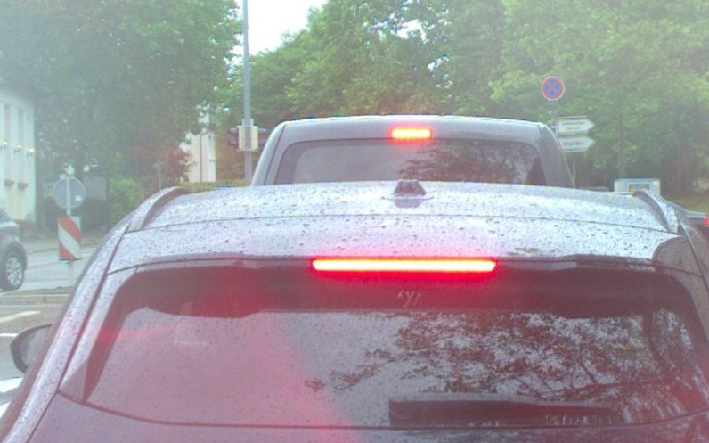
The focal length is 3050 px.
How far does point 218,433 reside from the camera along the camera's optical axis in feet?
17.5

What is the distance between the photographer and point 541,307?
5.33 metres

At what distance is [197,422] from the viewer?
17.6ft

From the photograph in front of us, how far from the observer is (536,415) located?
17.4 ft

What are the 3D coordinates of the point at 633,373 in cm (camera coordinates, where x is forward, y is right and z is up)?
(541, 50, -27)

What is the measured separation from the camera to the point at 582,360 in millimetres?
5332

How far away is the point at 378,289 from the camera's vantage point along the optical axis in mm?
5652

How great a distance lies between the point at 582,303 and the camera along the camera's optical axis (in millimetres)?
5338

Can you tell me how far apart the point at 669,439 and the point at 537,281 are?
356mm

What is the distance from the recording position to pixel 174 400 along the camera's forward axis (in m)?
5.32

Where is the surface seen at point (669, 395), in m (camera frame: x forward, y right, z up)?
(5.27, 0.54, -0.30)

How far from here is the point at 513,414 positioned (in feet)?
17.3

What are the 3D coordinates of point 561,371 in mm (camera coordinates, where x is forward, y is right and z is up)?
(5328, 363, -260)

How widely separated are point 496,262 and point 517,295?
0.22 ft
